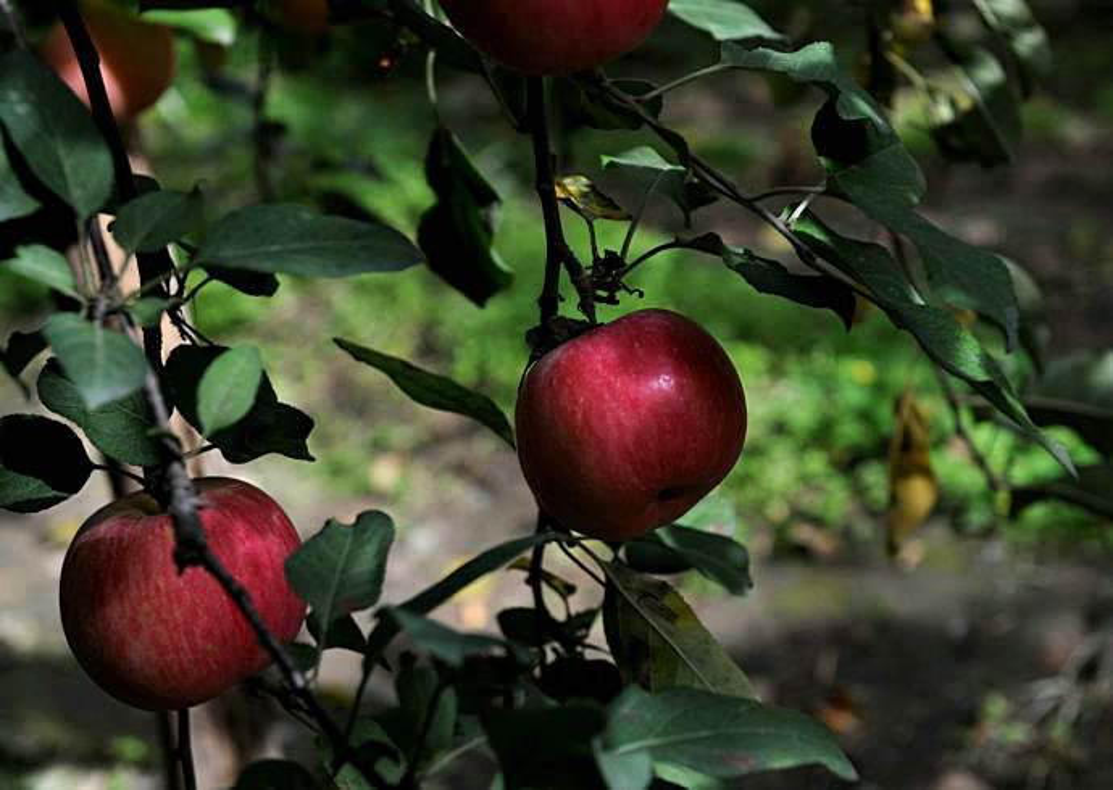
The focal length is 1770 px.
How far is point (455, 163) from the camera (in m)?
0.683
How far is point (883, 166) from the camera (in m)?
0.521
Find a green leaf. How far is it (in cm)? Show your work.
Pixel: (925, 324)
Endpoints: (805, 212), (1070, 460)
Apparent size = √((1070 - 805)² + (460 - 212)²) = 363 px
Real size ≈ 10.1 cm
Distance from the camera = focal length × real size / apparent size = 1770 × 10.1 / 363 = 49.2 cm
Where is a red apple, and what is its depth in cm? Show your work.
Pixel: (170, 607)
Endpoints: (73, 652), (295, 532)
Apparent size = √((295 - 73)² + (652 - 532)²) = 252 px
Real size ≈ 7.3 cm
Distance from the camera = focal length × real size / apparent size = 1770 × 7.3 / 252 = 51.3 cm
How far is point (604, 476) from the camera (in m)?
0.524
